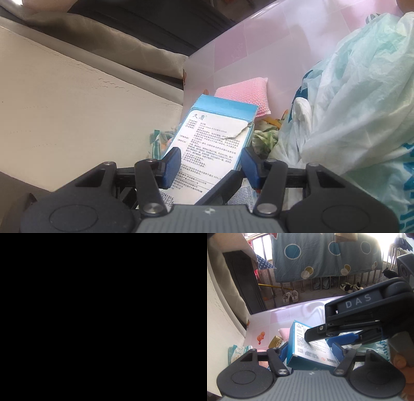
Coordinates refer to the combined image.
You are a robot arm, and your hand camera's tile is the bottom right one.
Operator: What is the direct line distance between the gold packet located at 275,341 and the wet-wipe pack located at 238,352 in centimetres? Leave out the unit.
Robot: 13.9
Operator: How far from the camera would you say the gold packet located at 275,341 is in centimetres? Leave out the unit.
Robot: 30.9
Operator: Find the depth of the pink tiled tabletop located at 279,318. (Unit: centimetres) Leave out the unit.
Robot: 42.3
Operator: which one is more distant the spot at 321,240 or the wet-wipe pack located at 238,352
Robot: spot at 321,240
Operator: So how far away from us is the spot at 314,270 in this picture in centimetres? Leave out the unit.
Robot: 121.7
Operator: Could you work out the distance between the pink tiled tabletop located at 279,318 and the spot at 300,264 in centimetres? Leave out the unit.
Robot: 102.4
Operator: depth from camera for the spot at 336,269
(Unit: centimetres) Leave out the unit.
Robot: 123.2
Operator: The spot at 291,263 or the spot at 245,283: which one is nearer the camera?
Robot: spot at 245,283
